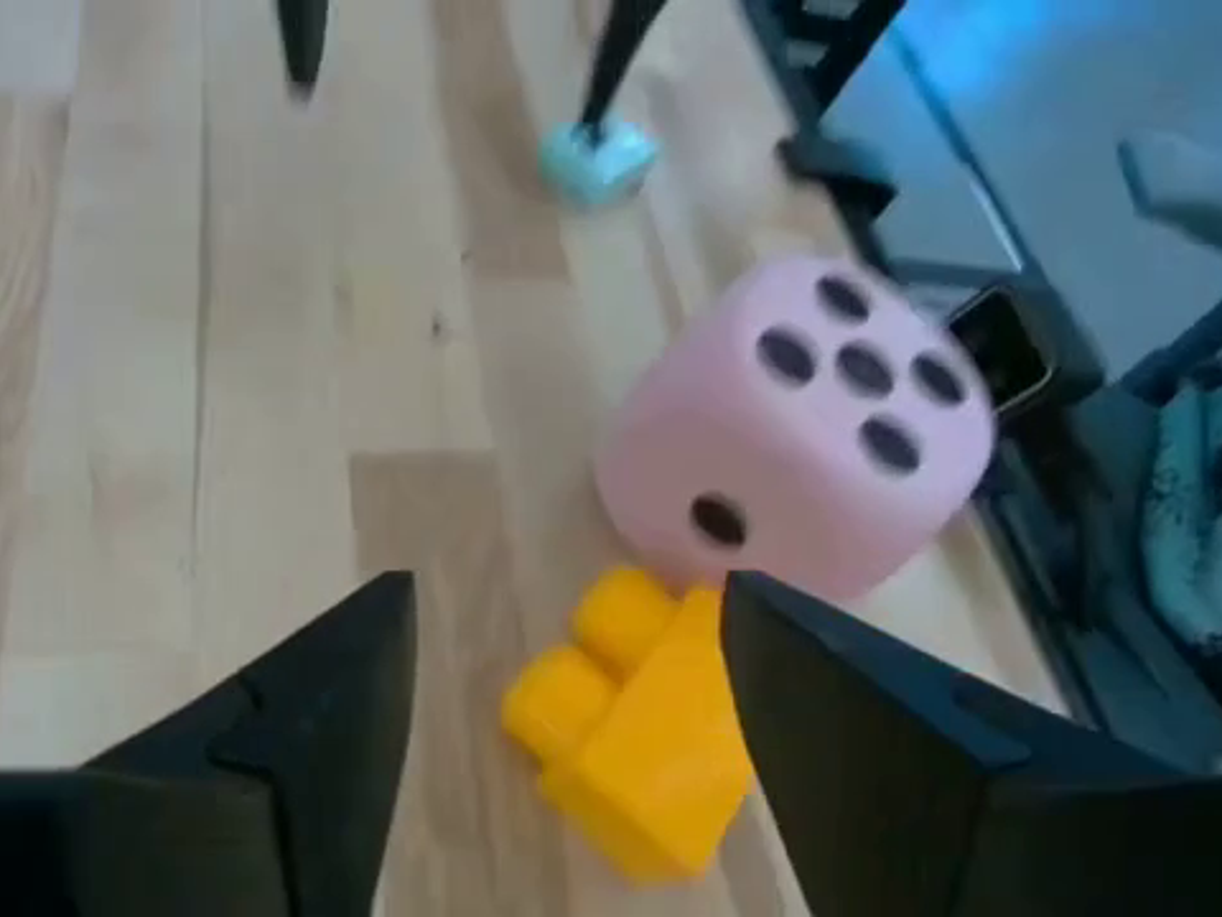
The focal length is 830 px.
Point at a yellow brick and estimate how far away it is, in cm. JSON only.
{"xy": [635, 732], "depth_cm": 19.7}
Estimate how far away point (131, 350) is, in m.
0.25
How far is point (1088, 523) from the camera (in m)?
0.30
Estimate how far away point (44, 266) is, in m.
0.25
